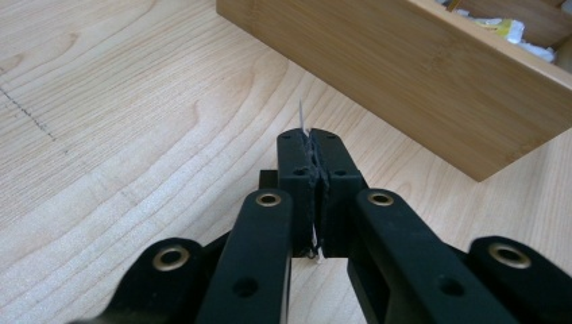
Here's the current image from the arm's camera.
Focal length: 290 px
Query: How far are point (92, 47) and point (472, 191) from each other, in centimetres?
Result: approximately 26.2 cm
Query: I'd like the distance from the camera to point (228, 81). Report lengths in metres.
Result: approximately 0.195 m
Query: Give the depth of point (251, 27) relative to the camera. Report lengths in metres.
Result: approximately 0.219 m
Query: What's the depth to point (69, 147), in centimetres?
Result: approximately 15.2 cm
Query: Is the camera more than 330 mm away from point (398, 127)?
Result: no
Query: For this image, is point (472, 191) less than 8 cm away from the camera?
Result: no
